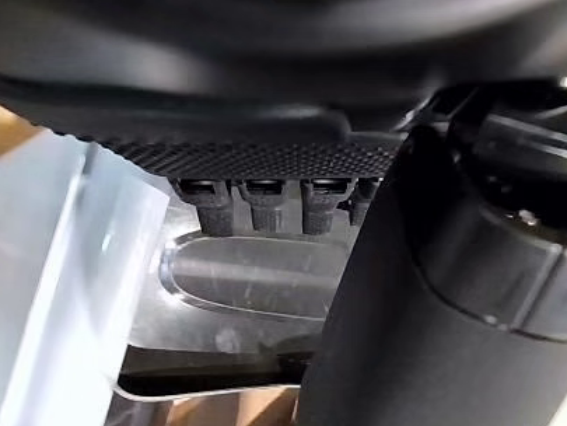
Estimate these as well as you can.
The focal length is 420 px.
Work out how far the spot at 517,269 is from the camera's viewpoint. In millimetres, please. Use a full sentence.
The spot at 517,269 lies at roughly 62 mm from the camera.
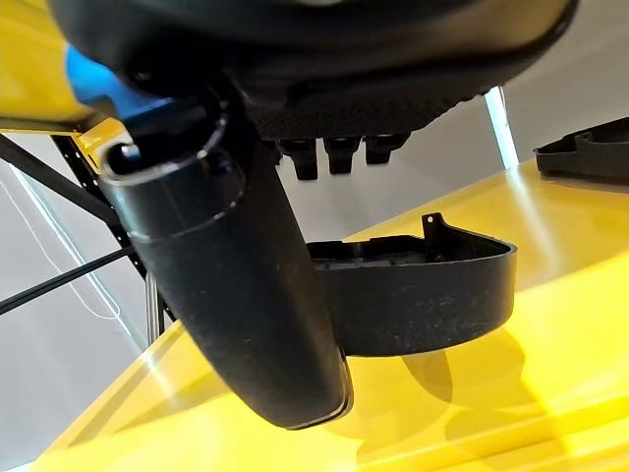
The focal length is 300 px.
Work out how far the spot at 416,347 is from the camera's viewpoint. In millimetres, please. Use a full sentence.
The spot at 416,347 lies at roughly 88 mm from the camera.
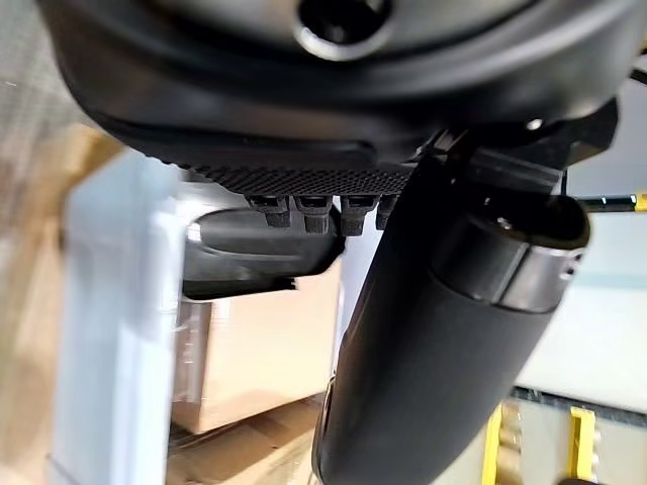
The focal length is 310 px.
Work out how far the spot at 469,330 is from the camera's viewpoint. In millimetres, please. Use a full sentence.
The spot at 469,330 lies at roughly 66 mm from the camera.
